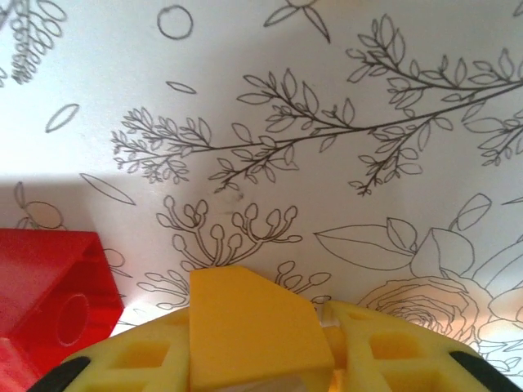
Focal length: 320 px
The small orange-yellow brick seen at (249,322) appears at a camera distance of 2.8 inches.
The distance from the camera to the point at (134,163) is 2.9 inches.
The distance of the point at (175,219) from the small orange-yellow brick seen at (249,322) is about 1.2 inches.
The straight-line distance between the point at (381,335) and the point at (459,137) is 1.8 inches.
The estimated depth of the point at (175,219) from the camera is 3.2 inches.
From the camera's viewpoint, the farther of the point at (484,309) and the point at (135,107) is the point at (484,309).
